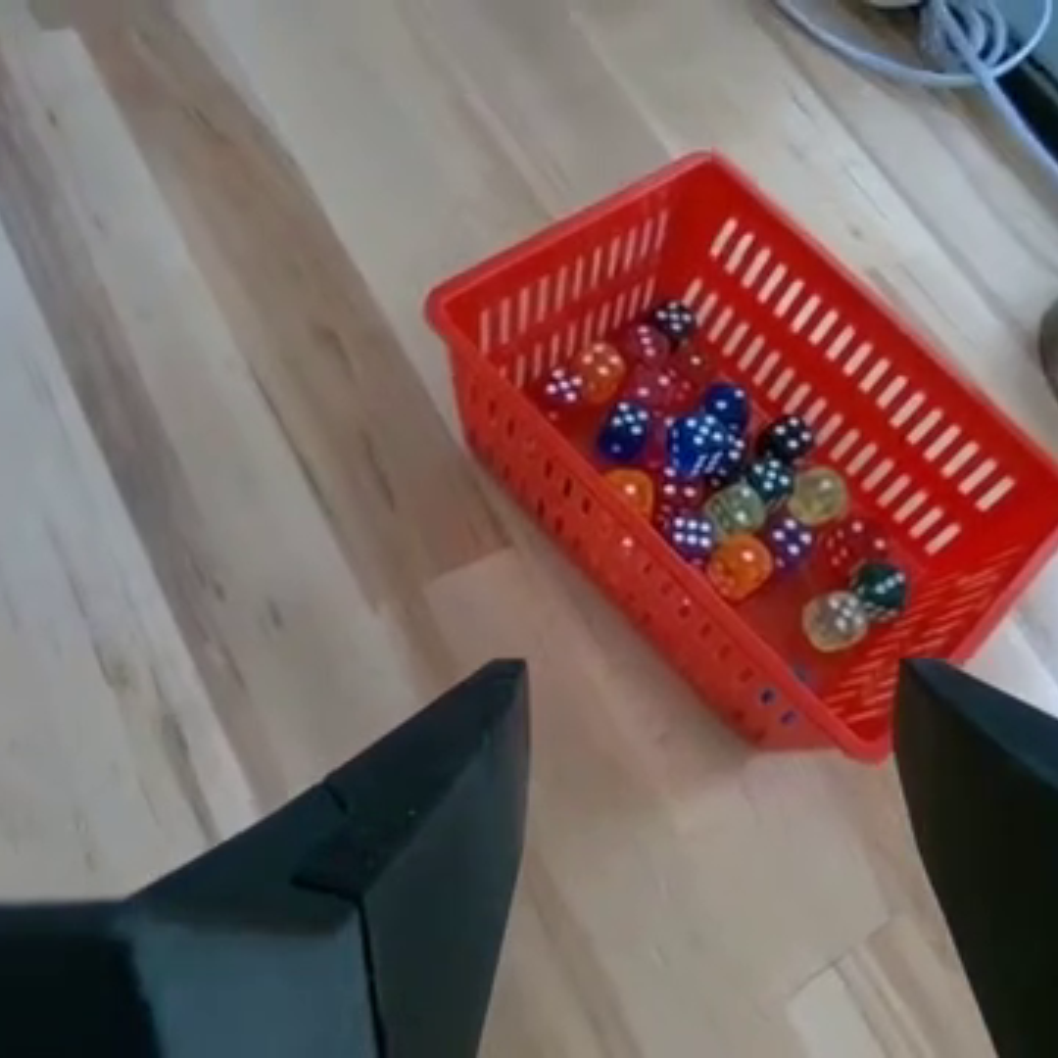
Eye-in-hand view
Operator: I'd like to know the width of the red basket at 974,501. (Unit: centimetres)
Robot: 15.1 cm
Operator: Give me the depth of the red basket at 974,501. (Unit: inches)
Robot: 11.0 in
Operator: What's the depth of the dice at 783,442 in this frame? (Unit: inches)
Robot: 11.6 in
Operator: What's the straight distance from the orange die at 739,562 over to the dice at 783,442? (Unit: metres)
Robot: 0.045 m
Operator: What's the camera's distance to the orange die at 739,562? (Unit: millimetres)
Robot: 272 mm
